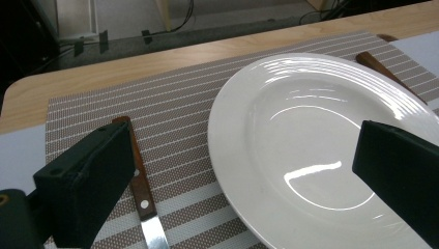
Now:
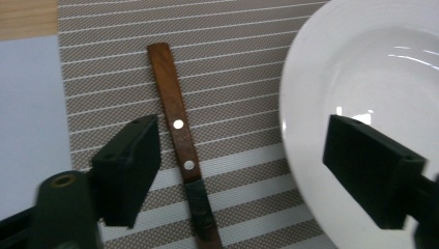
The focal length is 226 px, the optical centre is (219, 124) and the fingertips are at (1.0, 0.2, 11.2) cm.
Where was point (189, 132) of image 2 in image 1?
[146, 179]
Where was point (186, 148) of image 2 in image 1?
[142, 191]
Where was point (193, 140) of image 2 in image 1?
[150, 186]
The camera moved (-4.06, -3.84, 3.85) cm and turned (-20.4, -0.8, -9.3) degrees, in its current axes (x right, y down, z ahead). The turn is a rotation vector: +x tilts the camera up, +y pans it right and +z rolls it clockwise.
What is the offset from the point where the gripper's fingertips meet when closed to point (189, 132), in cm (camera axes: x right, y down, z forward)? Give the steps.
Match in image 1: (146, 179)
Lens distortion: small
With the camera's turn undone = (146, 179) rotated by (20.4, 0.8, 9.3) degrees = (149, 86)
Parallax in y = 86 - 132 = -46 px
Pixels from centre = 86 - 124 = -38 px
Depth = (focal length × move down - pixels from centre × move ahead) / parallax = (226 × (-3.84) - (-38) × 3.85) / (-46) = (-867.84 - (-146.3)) / (-46) = -721.54 / (-46) = 15.7 cm
Right of the camera = (x - centre x) × depth / focal length = (189 - 219) × 15.7 / 226 = -2.1 cm
Down from the camera = (y - centre y) × depth / focal length = (132 - 124) × 15.7 / 226 = 0.6 cm
Offset = (right, down, depth) - fingertips = (-2.1, 0.6, 15.7) - (1.0, 0.2, 11.2) = (-3.1, 0.4, 4.5) cm
Between the fingers? no
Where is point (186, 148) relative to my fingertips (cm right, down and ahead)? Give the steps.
Match in image 1: (142, 191)
Lens distortion: small
With the camera's turn undone = (142, 191) rotated by (20.4, 0.8, 9.3) degrees = (145, 96)
Parallax in y = 96 - 148 = -52 px
Pixels from centre = 96 - 124 = -28 px
Depth = (focal length × move down - pixels from centre × move ahead) / parallax = (226 × (-3.84) - (-28) × 3.85) / (-52) = (-867.84 - (-107.8)) / (-52) = -760.04 / (-52) = 14.6 cm
Right of the camera = (x - centre x) × depth / focal length = (186 - 219) × 14.6 / 226 = -2.1 cm
Down from the camera = (y - centre y) × depth / focal length = (148 - 124) × 14.6 / 226 = 1.6 cm
Offset = (right, down, depth) - fingertips = (-2.1, 1.6, 14.6) - (1.0, 0.2, 11.2) = (-3.1, 1.4, 3.4) cm
Between the fingers? no
